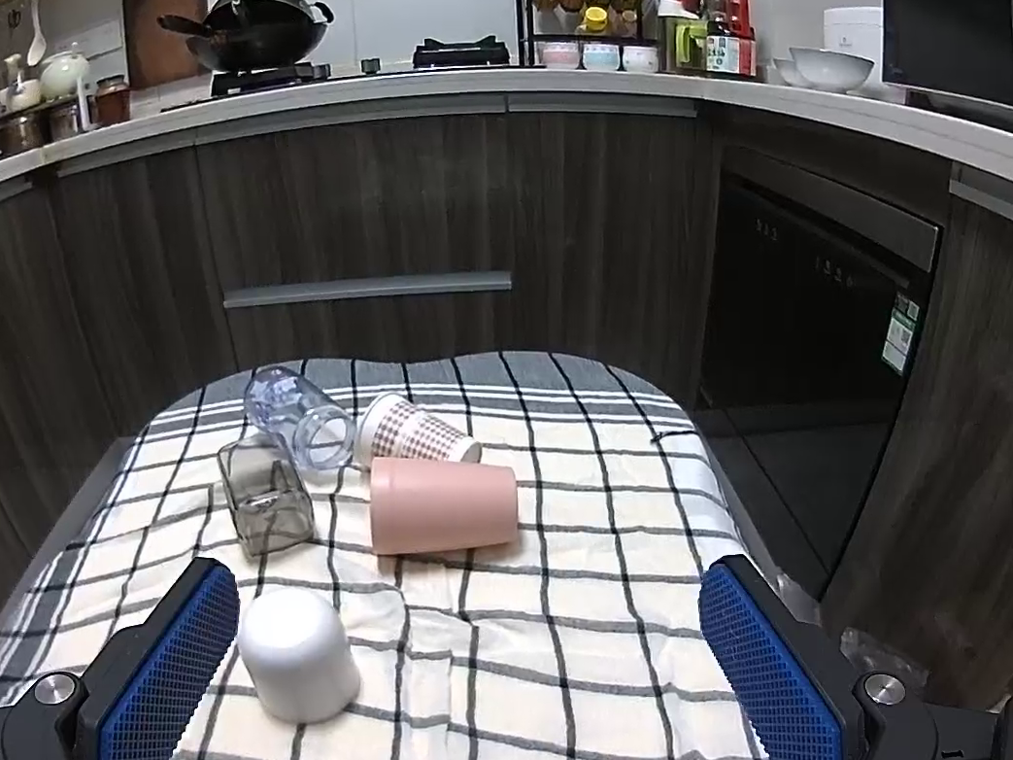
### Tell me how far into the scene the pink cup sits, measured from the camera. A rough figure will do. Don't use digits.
forty-two centimetres

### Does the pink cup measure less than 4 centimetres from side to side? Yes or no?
no

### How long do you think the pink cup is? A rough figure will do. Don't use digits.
ten centimetres

